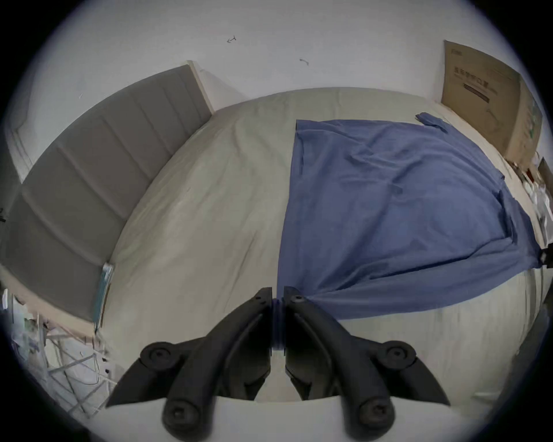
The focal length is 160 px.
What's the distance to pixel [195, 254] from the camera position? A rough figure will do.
22 cm
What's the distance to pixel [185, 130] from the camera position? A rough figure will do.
59 cm
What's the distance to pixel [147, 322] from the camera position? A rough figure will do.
17 cm
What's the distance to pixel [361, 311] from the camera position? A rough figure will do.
12 cm
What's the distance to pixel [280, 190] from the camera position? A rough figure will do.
26 cm
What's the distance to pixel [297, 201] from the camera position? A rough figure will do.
22 cm
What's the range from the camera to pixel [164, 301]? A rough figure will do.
19 cm
